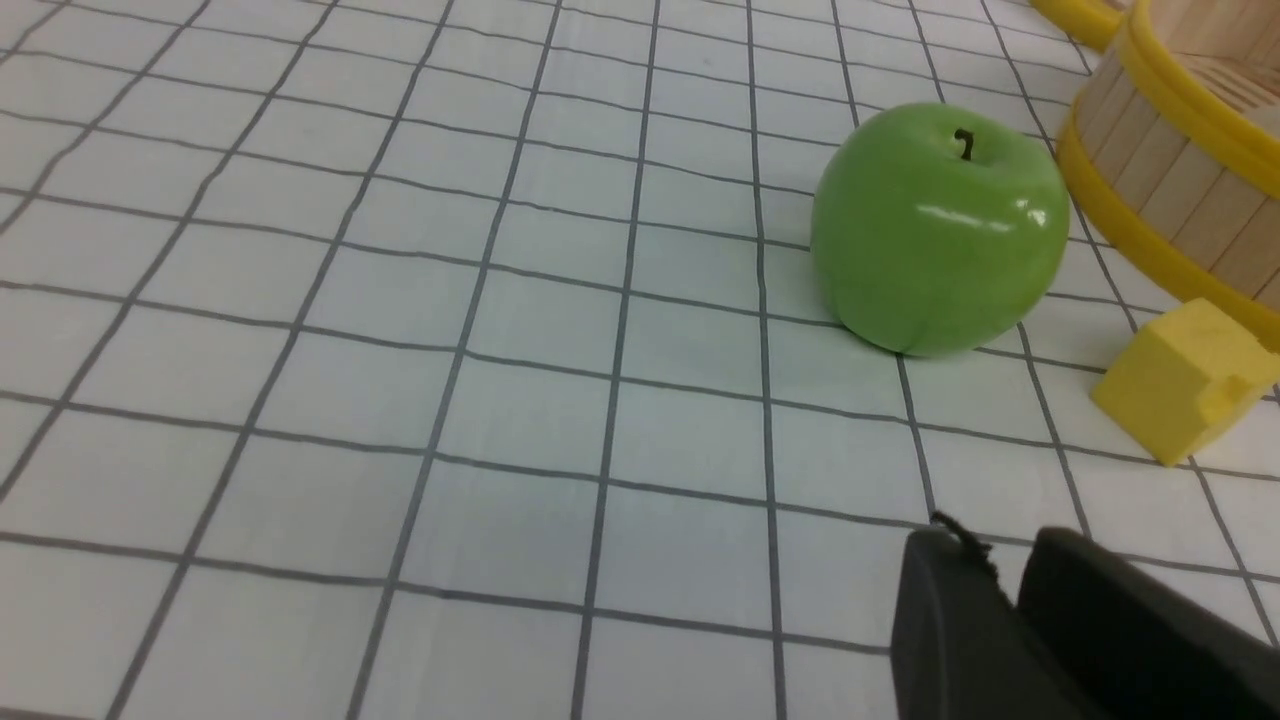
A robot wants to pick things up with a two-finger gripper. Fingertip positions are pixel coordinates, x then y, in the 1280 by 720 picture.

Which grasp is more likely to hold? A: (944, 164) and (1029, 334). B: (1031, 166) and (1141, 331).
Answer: A

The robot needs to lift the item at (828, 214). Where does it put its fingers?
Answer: [[808, 225], [1069, 264]]

